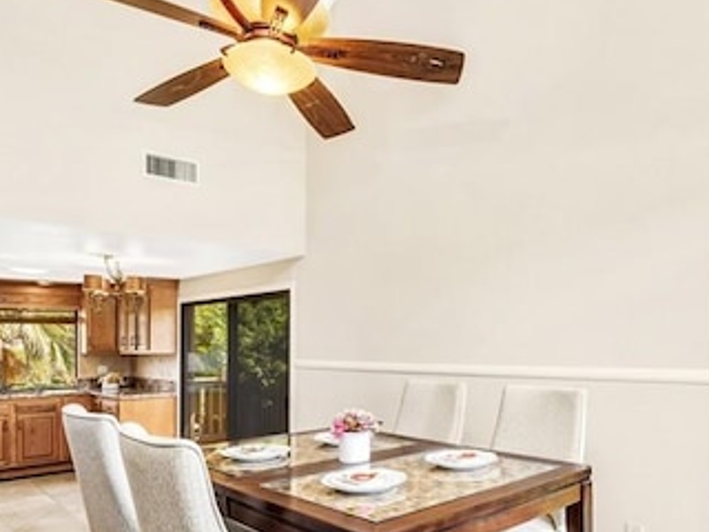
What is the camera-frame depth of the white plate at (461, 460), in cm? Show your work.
Opposite edges: (424, 460), (498, 460)
Actual size across the view ≈ 29.9 cm
Size in pixels = 498 - 424 = 74 px
Focal length ≈ 590 px
Distance from the camera = focal length × actual size / size in pixels = 590 × 29.9 / 74 = 238.4 cm
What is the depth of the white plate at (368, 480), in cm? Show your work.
Opposite edges: (321, 480), (405, 480)
Actual size across the view ≈ 28.8 cm
Size in pixels = 405 - 321 = 84 px
Distance from the camera = focal length × actual size / size in pixels = 590 × 28.8 / 84 = 202.3 cm
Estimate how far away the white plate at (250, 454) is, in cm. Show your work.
Opposite edges: (218, 453), (289, 453)
Actual size across the view ≈ 30.3 cm
Size in pixels = 289 - 218 = 71 px
Distance from the camera = focal length × actual size / size in pixels = 590 × 30.3 / 71 = 251.8 cm
